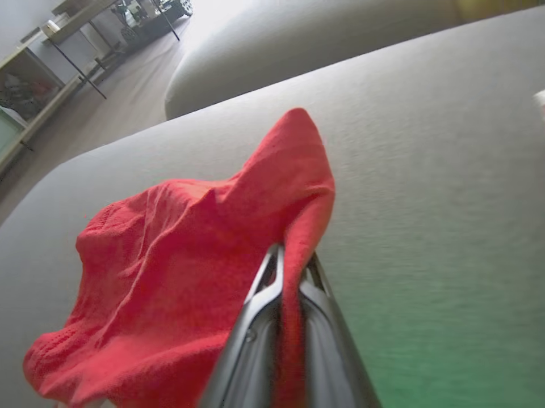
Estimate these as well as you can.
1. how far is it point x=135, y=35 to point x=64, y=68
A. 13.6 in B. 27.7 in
B.
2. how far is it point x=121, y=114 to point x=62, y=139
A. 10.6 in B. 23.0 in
B.
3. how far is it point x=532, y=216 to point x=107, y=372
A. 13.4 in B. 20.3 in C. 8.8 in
C.
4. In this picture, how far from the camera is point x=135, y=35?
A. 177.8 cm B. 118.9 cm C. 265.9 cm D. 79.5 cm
C.
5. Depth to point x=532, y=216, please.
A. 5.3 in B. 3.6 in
A.
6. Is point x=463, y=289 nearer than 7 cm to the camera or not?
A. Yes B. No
B.
